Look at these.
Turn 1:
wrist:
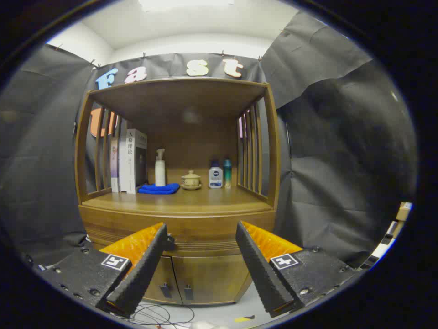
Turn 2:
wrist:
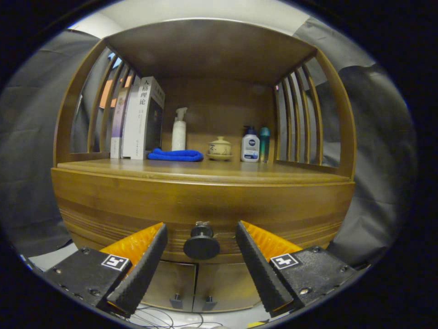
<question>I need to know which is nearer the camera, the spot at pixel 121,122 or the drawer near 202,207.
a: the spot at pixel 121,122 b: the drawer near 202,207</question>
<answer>b</answer>
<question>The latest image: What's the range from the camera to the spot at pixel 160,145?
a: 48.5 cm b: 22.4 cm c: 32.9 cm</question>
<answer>a</answer>
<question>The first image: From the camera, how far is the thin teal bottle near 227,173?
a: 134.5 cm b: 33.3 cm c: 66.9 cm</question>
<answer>c</answer>
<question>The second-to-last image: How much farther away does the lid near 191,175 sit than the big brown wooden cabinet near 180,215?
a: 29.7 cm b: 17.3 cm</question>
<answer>a</answer>
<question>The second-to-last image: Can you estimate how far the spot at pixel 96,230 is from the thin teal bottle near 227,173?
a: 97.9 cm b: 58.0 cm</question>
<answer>b</answer>
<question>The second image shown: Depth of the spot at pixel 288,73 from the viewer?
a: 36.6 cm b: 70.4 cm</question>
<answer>a</answer>
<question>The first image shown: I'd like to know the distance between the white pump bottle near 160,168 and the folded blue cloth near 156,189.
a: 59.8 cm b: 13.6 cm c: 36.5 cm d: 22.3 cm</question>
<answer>b</answer>
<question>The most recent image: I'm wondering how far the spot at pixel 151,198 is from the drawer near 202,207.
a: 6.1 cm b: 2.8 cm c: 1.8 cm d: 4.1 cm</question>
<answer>a</answer>
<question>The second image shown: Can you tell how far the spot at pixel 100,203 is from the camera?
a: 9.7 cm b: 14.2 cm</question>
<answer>b</answer>
